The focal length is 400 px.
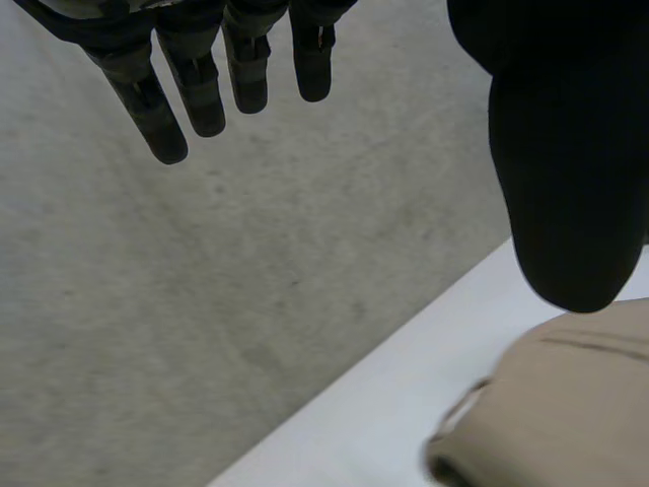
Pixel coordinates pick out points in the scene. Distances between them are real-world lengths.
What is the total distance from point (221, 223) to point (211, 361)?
8.02 inches

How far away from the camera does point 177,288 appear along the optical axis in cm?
56.7

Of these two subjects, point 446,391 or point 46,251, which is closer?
point 446,391

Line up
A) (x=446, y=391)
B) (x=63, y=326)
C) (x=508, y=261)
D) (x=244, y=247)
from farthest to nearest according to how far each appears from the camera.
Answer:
(x=508, y=261), (x=244, y=247), (x=63, y=326), (x=446, y=391)

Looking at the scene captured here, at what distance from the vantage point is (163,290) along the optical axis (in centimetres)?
56.0

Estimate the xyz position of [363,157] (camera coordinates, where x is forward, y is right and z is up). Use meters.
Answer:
(0.731, 0.070, 0.164)

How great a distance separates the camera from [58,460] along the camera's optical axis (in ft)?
1.57

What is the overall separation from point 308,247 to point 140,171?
27.7cm

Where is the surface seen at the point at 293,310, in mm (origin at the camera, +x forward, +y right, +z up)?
(630, -51, -101)

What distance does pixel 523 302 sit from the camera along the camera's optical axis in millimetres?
521

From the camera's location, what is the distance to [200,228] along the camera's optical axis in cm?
59.4

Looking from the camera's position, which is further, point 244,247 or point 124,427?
point 244,247

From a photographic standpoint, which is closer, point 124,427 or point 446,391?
point 446,391

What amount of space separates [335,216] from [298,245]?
86 mm

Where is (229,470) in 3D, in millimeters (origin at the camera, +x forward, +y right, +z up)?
(543, -132, -307)

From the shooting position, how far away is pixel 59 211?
20.64 inches

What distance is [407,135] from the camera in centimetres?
78.1

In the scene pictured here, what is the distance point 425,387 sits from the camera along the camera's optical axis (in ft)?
1.50

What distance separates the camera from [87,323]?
20.32 inches

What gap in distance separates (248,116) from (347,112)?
0.19m

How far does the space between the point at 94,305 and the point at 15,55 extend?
1.169 feet

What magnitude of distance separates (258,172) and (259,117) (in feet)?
0.32

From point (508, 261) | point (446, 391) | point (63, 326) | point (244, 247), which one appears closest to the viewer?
point (446, 391)
